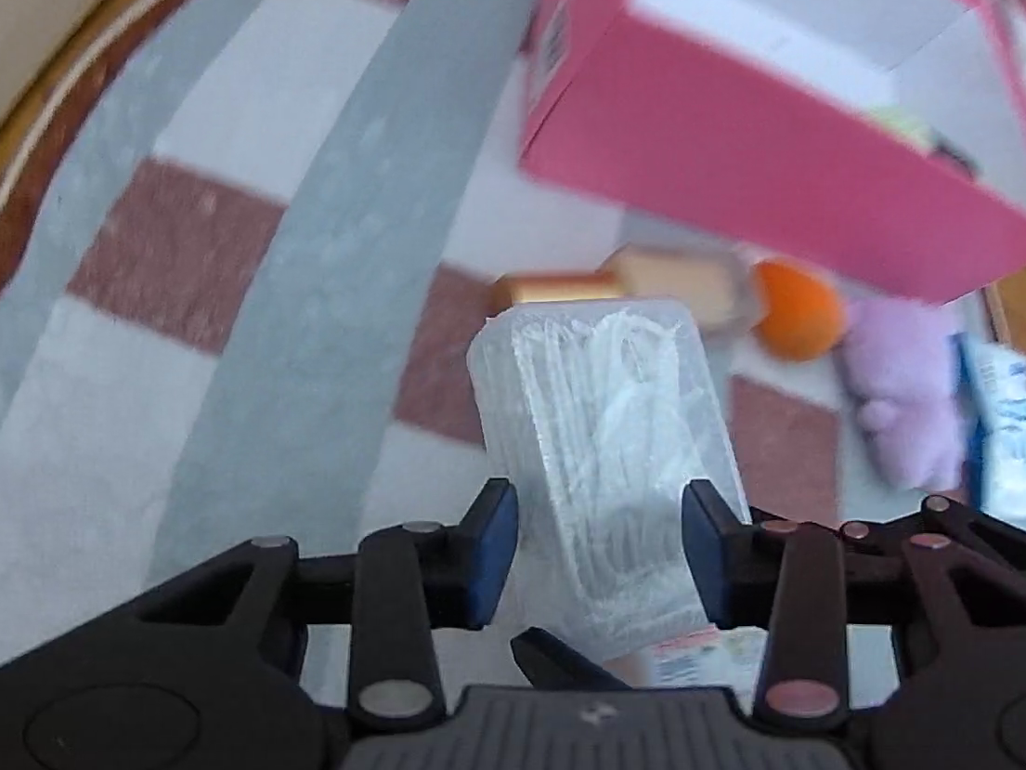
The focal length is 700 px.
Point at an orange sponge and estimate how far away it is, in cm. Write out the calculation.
Pixel: (801, 327)
Endpoints: (799, 266), (802, 359)
Size in the image = sqrt((802 - 799)^2 + (359 - 266)^2) = 93 px
Actual size ≈ 4.3 cm
Distance = focal length * actual size / size in the image = 700 * 4.3 / 93 = 32.4 cm
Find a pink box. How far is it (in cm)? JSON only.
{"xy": [739, 20], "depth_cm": 42.3}
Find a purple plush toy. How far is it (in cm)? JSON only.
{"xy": [900, 356], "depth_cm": 31.8}
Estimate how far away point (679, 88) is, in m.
0.247
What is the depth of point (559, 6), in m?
0.299
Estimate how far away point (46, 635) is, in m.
0.144
